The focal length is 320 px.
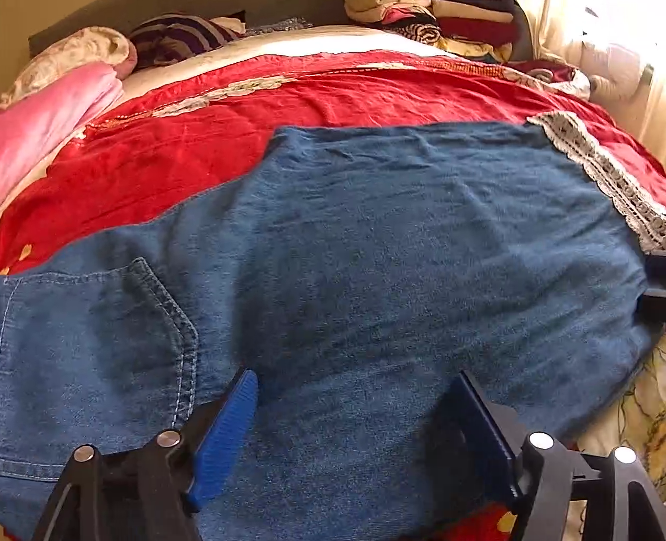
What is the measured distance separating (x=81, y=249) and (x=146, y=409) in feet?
0.358

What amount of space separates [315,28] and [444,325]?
5.783 ft

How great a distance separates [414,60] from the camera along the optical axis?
494 mm

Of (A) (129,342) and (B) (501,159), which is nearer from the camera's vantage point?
(A) (129,342)

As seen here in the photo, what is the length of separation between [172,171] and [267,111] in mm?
128

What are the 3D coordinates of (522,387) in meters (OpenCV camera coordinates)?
(0.072, 0.044, 0.101)

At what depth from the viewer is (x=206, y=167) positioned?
8.65 inches

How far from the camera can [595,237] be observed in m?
0.152

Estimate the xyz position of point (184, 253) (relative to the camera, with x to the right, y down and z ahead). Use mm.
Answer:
(-70, -9, 141)

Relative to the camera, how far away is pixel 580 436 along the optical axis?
8.9 cm

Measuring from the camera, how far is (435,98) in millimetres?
343

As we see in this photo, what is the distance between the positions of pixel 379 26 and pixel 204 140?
62.51 inches

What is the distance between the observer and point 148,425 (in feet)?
0.302

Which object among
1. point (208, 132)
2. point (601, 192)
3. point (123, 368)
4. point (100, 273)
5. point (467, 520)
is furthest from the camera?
point (208, 132)

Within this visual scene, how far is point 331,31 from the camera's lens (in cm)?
114.8

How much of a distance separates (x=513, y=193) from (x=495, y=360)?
0.112 m

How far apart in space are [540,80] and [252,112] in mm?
1508

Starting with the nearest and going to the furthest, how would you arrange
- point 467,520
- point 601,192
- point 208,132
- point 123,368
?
1. point 467,520
2. point 123,368
3. point 601,192
4. point 208,132

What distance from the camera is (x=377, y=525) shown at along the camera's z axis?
0.242 ft

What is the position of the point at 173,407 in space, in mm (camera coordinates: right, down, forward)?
(-58, 47, 97)

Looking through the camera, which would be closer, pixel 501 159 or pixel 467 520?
pixel 467 520

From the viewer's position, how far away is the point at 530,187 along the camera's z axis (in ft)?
0.577

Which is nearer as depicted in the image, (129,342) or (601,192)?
(129,342)
